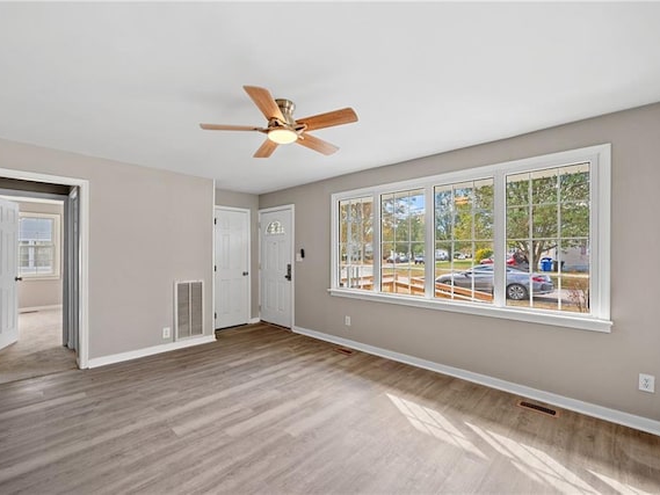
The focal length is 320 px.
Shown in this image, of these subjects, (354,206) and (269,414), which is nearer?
(269,414)

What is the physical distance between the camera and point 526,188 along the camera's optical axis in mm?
3125

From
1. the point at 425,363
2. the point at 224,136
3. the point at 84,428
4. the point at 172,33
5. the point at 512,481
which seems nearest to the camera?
the point at 172,33

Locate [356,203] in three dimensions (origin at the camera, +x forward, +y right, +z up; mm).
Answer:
(4603, 381, 637)

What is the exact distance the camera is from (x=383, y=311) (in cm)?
417

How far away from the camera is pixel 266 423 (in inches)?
99.3

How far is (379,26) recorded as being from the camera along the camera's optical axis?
5.30ft

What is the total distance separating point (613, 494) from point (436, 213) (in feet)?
8.71

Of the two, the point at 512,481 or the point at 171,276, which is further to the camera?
the point at 171,276

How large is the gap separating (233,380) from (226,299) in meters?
2.44

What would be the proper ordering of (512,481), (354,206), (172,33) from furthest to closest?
(354,206) → (512,481) → (172,33)

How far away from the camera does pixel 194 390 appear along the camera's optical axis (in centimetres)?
312

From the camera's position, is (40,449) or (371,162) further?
(371,162)

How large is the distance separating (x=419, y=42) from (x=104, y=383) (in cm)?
407

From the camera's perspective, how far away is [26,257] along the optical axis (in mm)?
6970

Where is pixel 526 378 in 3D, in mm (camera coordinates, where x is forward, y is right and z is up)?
(3036, 1846, -1237)

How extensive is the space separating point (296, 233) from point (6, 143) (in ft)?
11.8

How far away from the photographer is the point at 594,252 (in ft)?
8.89

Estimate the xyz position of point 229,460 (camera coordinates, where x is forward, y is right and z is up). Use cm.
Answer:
(209, -67, -141)

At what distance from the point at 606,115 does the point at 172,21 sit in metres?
3.25

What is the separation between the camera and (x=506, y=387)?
3141 mm

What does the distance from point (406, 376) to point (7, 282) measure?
5.54 metres

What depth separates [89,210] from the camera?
144 inches
